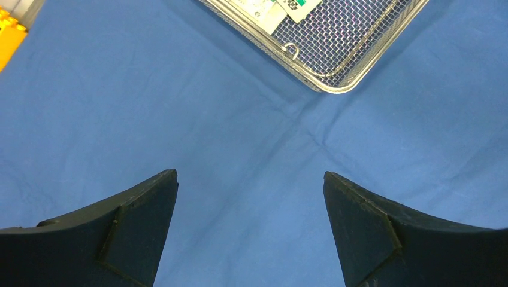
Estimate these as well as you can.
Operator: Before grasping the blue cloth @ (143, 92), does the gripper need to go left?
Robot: Yep.
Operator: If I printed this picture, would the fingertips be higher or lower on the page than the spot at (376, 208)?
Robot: Higher.
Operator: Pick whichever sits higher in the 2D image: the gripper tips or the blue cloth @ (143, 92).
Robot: The blue cloth @ (143, 92).
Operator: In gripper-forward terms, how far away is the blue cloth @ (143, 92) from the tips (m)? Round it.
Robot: 0.19
